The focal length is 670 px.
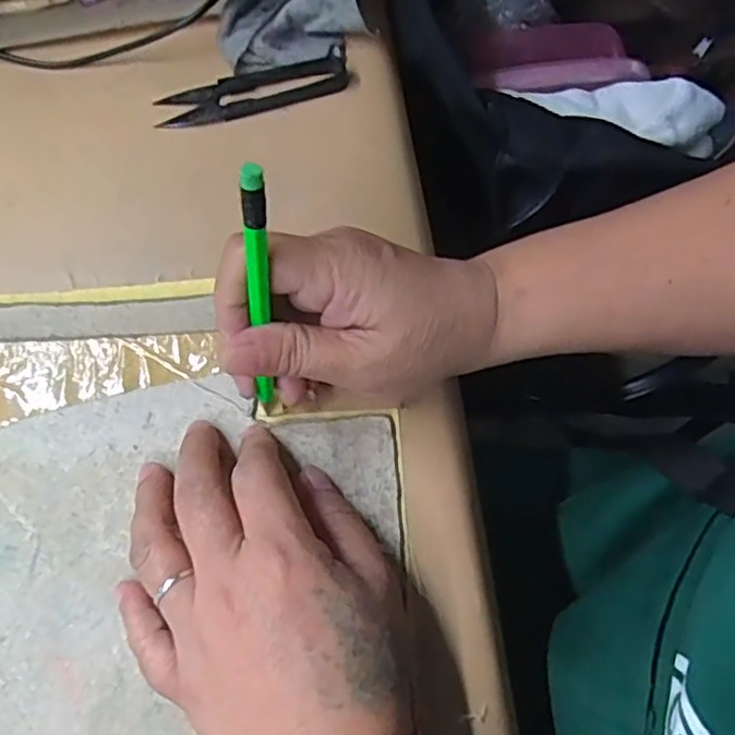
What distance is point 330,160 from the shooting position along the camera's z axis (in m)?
0.331

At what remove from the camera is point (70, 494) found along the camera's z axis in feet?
0.884

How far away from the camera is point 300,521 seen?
0.225 m

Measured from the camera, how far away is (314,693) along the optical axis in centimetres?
20.1

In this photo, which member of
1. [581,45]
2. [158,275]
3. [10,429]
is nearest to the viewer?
[10,429]

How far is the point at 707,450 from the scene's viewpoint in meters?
0.323

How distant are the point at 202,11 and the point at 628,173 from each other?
246mm

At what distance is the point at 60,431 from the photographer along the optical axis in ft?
0.914

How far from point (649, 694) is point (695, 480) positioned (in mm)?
111

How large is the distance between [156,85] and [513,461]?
0.287 meters

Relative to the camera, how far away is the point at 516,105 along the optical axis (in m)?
0.370

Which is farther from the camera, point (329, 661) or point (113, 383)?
point (113, 383)

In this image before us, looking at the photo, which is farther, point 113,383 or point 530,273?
point 113,383

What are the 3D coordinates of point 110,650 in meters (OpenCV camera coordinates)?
(-0.096, 0.105, 0.248)

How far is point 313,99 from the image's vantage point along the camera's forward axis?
0.336 m

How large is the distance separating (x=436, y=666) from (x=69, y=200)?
0.270 metres

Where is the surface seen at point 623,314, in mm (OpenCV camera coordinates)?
(98, -20, 257)

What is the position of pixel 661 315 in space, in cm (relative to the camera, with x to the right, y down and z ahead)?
(11.2, -2.0, 25.7)

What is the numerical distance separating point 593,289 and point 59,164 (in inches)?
10.38

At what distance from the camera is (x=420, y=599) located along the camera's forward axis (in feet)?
0.826

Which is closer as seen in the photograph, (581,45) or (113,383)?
(113,383)

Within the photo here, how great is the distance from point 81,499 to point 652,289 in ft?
0.783

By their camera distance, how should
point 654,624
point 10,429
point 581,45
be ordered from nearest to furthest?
point 654,624, point 10,429, point 581,45
